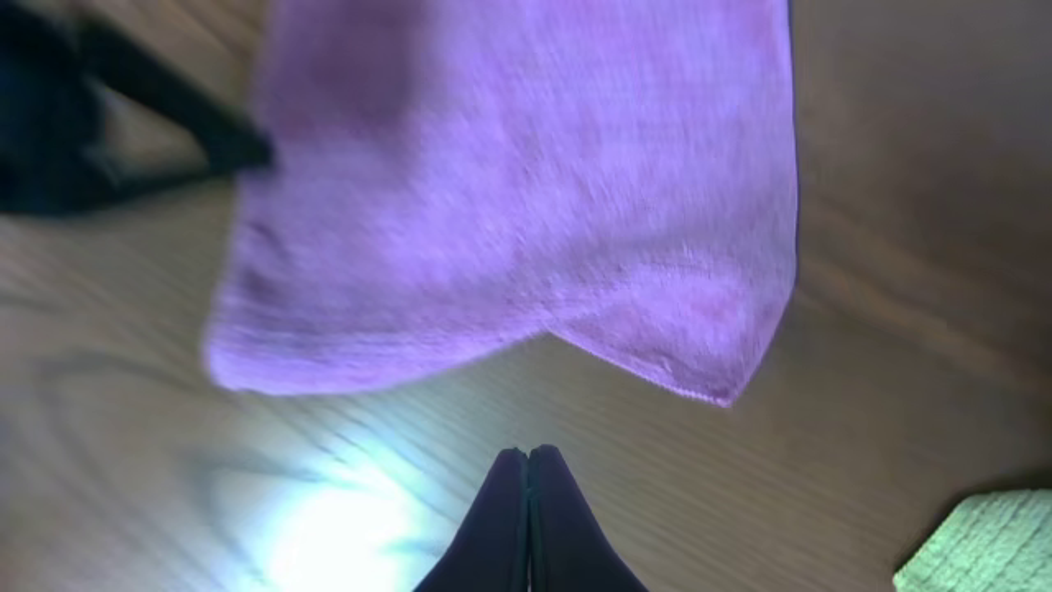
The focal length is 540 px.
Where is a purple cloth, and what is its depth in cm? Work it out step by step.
Position in the image: (531, 186)
Edges: (244, 190), (796, 203)
Size in pixels = √((796 - 244)² + (203 - 190)²) = 552 px
Actual size ≈ 30.2 cm
Depth = focal length × actual size / size in pixels = 540 × 30.2 / 552 = 29.5 cm
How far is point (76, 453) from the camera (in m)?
0.296
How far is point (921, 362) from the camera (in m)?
0.255
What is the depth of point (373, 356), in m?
0.284
